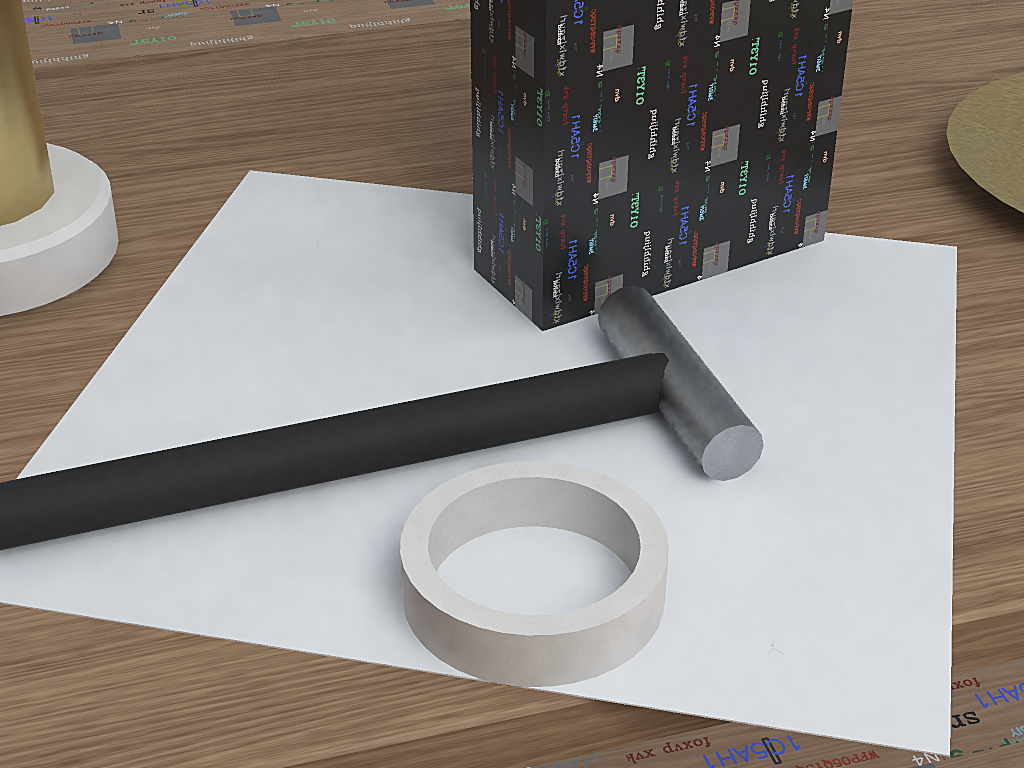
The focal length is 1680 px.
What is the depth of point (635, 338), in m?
0.713
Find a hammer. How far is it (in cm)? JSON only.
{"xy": [406, 435], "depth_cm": 65.9}
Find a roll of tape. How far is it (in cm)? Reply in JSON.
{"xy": [534, 638], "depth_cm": 56.2}
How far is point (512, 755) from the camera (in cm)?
57.6
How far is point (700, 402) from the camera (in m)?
0.669
